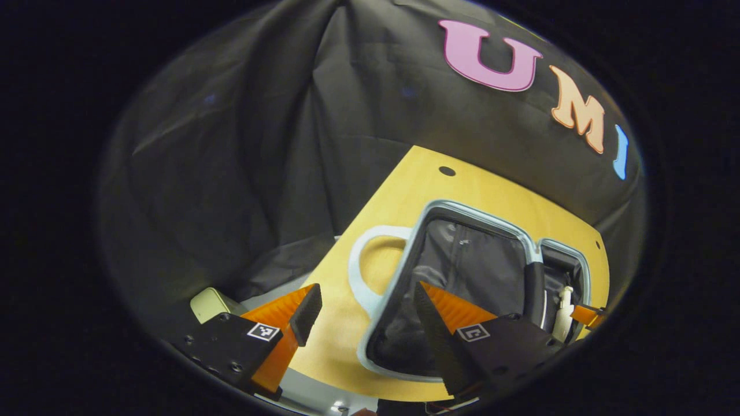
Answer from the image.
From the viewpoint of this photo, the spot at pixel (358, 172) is 75.9 centimetres away.
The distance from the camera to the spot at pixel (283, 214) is 70.4 centimetres.
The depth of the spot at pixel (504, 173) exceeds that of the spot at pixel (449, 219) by 22.9 centimetres.
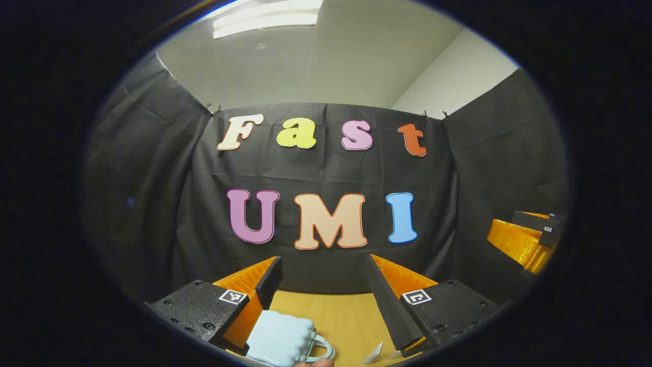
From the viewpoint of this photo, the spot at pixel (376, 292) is 9.8 centimetres away.
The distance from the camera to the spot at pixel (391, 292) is 7.6 centimetres.
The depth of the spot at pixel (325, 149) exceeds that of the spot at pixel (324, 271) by 17.0 centimetres.
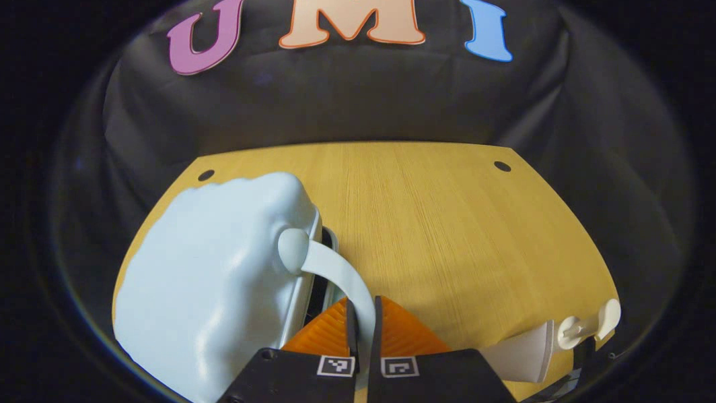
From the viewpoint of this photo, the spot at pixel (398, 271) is 29.7 centimetres away.
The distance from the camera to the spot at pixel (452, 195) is 42.4 centimetres.
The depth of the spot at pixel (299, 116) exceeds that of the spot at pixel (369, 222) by 15.7 centimetres.
